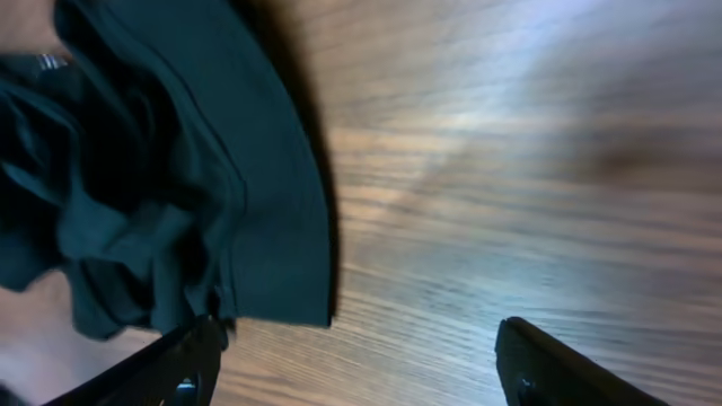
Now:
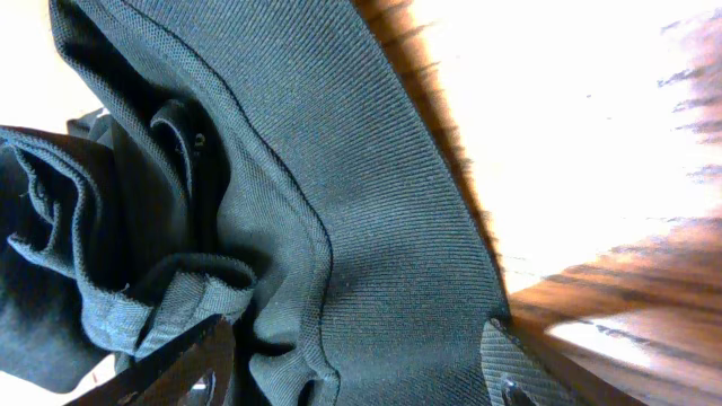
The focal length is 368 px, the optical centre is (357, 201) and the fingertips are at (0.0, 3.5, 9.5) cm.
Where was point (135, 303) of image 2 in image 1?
[121, 215]
